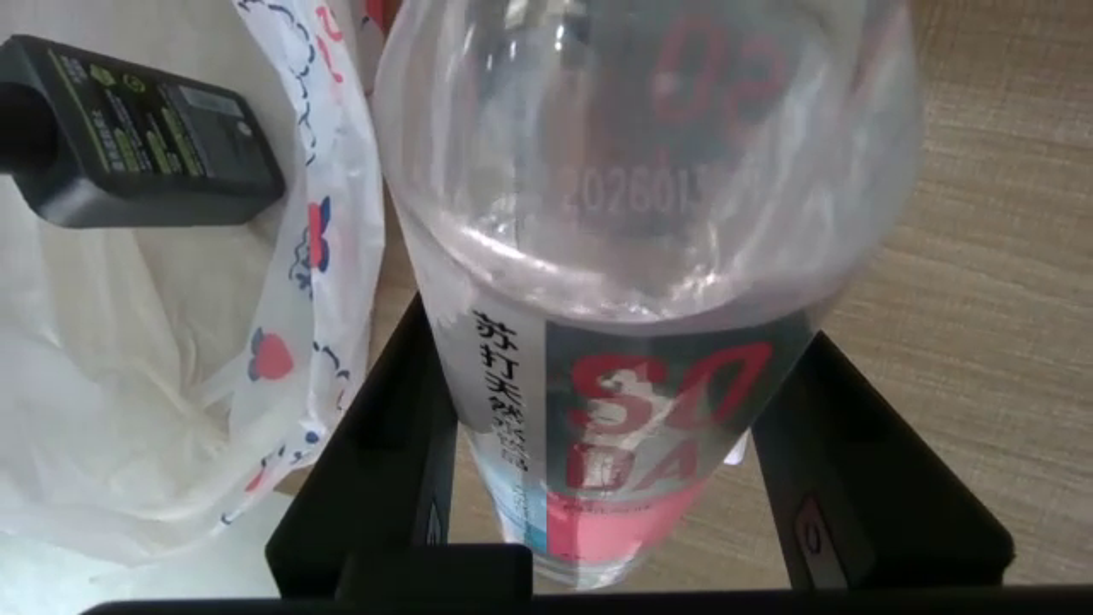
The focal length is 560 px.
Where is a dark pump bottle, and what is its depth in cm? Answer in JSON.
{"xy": [134, 146], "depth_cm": 21.0}
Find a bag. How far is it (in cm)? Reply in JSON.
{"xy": [183, 332], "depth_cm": 30.8}
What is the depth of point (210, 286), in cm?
30.3
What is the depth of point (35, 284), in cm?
26.1
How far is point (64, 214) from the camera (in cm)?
19.9
